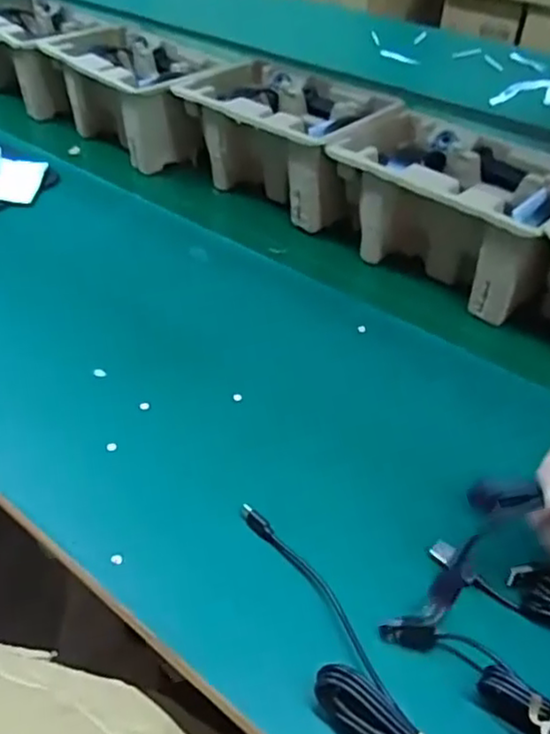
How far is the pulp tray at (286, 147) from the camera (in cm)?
74.8
